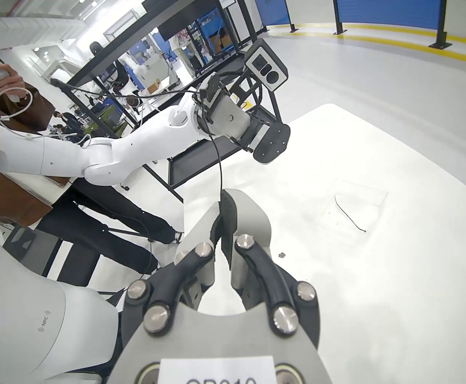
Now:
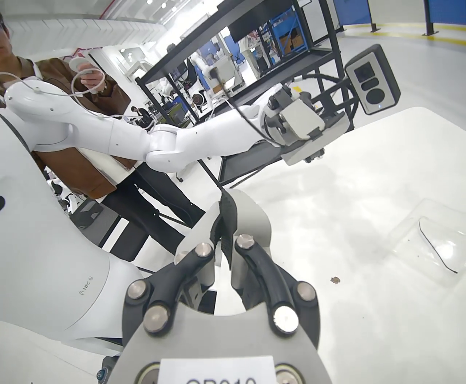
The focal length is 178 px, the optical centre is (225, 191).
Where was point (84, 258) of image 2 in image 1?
[33, 294]
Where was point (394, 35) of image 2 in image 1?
[310, 35]
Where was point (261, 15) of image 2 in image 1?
[190, 15]
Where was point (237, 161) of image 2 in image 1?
[185, 161]
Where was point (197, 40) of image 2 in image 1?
[127, 42]
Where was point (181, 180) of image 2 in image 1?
[127, 188]
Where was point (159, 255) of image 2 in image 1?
[116, 273]
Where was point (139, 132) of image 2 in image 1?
[73, 148]
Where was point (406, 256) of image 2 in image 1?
[328, 224]
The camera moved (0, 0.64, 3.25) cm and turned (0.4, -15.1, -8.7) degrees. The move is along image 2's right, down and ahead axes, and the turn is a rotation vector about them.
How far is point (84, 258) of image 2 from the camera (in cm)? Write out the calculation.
Match in image 1: (33, 294)
Lens distortion: too large to triangulate
Depth ~ 36.4 cm
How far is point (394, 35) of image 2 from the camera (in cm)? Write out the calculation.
Match in image 1: (310, 35)
Lens distortion: too large to triangulate
Depth ~ 195.8 cm
